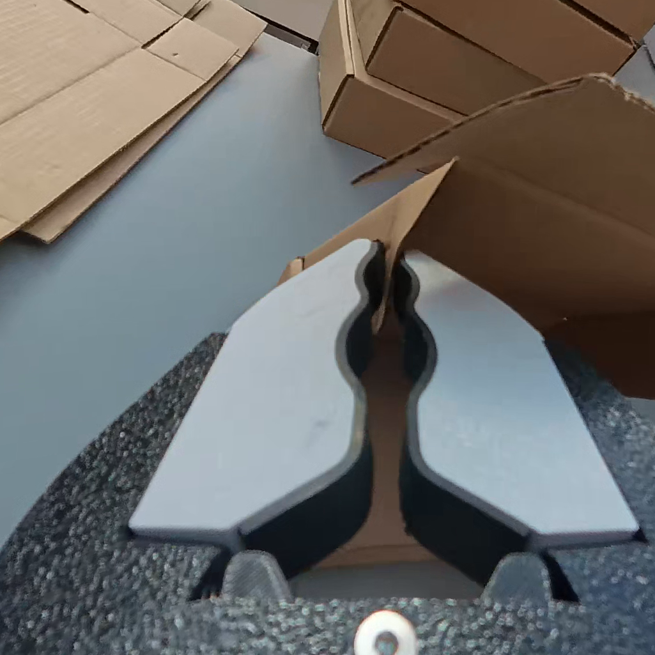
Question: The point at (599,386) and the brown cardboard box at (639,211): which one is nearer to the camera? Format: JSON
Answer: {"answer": "point at (599,386)"}

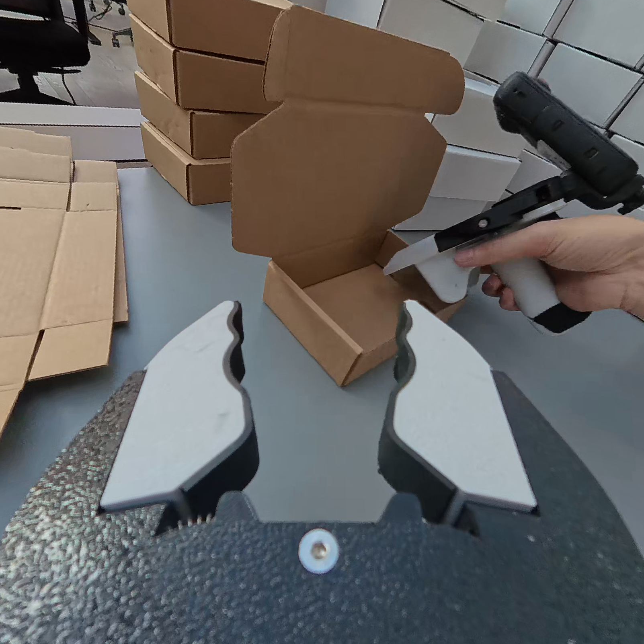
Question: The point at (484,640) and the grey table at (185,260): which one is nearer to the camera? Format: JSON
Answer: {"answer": "point at (484,640)"}

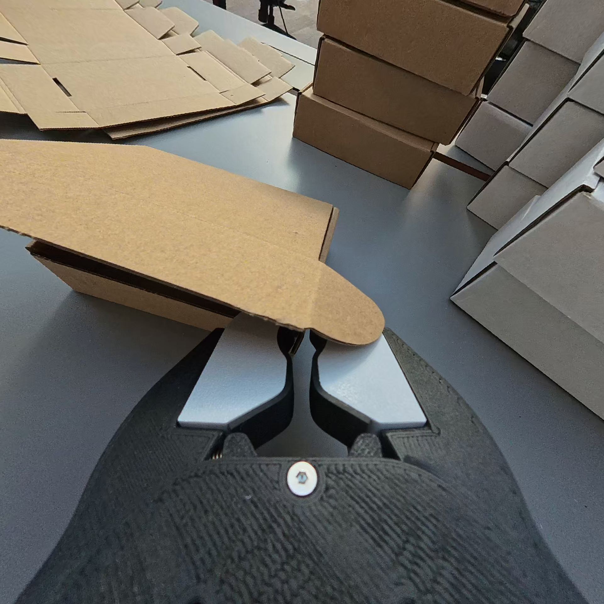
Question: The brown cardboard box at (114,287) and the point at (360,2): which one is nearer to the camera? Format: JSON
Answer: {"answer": "brown cardboard box at (114,287)"}

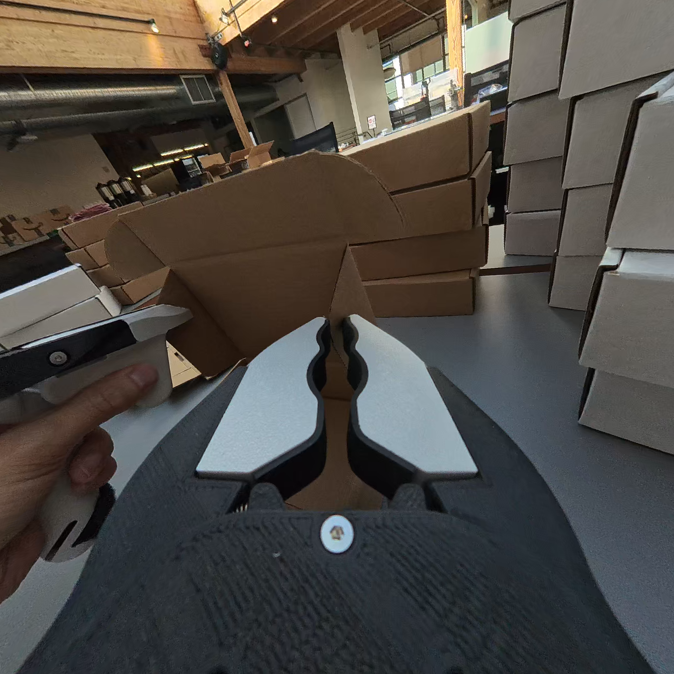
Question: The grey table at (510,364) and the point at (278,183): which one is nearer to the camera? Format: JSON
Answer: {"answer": "point at (278,183)"}

